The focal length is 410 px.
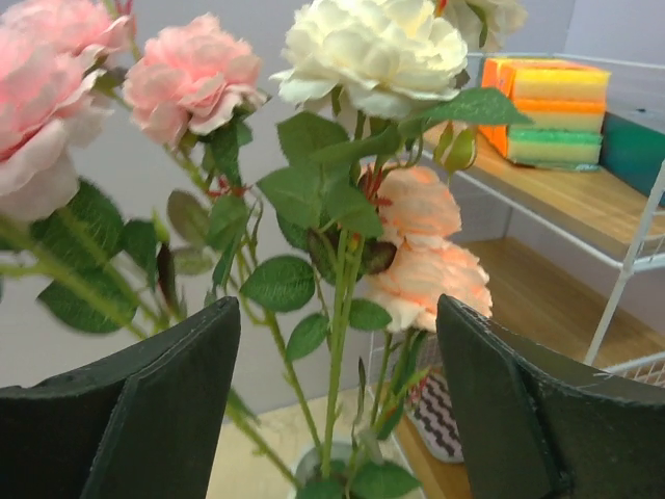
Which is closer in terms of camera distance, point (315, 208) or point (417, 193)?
point (315, 208)

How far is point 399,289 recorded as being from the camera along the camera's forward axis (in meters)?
0.227

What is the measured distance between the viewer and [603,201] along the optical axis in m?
0.260

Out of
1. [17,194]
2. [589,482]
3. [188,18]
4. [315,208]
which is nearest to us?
[589,482]

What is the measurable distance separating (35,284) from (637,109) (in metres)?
0.601

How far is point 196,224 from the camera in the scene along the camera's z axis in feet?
0.746

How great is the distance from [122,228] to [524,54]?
1.606ft

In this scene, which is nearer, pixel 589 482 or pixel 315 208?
pixel 589 482

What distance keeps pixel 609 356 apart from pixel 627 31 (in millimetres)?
334

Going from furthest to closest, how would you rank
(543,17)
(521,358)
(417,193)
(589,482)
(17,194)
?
1. (543,17)
2. (417,193)
3. (17,194)
4. (521,358)
5. (589,482)

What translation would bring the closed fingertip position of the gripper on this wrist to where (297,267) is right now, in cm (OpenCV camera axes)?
(-2.1, -1.2, 6.7)

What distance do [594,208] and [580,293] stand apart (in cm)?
24.3

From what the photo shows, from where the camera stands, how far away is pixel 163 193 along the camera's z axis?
0.423 m

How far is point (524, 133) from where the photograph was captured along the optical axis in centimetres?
32.2

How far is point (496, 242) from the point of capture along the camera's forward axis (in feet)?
1.842

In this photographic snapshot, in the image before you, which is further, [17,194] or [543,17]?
[543,17]

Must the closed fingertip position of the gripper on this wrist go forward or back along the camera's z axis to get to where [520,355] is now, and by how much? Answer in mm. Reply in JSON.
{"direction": "back", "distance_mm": 61}

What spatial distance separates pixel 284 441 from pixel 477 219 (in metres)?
0.410

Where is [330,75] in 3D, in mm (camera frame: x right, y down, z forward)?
(-4, -67, 152)

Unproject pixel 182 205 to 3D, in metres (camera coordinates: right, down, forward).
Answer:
(-0.086, -0.028, 0.222)

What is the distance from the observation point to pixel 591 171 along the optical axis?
31.2 cm

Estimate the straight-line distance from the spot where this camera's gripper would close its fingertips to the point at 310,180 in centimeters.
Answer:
6.6

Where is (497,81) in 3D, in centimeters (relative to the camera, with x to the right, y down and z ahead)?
(13.9, -15.5, 36.1)

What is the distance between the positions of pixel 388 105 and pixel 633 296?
412 mm

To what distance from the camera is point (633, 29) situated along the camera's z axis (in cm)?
41.5

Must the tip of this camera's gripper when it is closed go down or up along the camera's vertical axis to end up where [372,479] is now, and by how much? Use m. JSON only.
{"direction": "down", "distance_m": 0.124}

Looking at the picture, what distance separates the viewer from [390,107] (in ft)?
0.509
